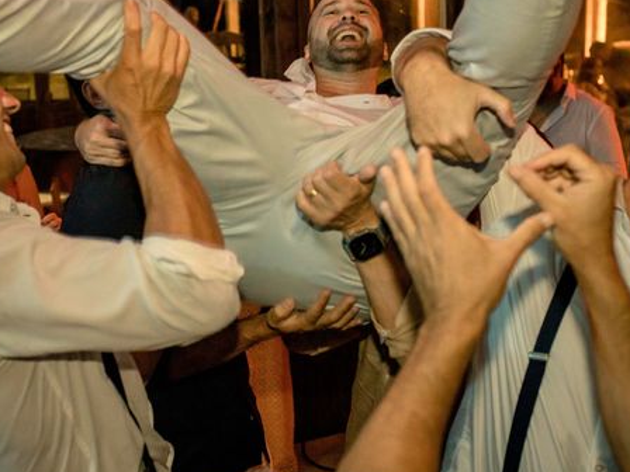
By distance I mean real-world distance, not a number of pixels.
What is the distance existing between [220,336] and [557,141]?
7.51 feet

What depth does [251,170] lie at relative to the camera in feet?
4.95

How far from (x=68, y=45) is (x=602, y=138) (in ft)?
10.6

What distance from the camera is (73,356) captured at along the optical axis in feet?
4.78

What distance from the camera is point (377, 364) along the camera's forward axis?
104 inches

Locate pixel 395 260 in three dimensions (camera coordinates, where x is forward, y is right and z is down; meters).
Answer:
(1.67, 0.17, 0.05)

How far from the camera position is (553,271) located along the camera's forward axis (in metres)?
1.51

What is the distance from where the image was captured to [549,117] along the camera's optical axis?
151 inches

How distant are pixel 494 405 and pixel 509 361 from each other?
10cm

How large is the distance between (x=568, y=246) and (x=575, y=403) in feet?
1.64

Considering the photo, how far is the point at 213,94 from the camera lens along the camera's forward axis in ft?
4.46

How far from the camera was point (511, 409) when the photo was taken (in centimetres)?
149

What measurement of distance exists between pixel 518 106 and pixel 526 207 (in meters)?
0.43

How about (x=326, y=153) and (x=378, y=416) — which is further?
(x=326, y=153)

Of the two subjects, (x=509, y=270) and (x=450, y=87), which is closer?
(x=509, y=270)

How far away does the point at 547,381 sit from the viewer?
4.84 ft

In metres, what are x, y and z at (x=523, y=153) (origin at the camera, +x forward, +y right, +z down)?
(1.62, 0.43, -0.17)

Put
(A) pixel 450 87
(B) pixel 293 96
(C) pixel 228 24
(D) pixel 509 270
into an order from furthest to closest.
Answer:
(C) pixel 228 24 → (B) pixel 293 96 → (A) pixel 450 87 → (D) pixel 509 270

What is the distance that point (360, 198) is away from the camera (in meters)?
1.48

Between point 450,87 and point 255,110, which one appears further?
point 255,110

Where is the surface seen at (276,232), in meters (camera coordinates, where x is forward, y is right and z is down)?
(1.61, -0.08, -0.01)

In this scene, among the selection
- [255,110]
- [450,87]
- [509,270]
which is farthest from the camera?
[255,110]

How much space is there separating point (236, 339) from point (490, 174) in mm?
984
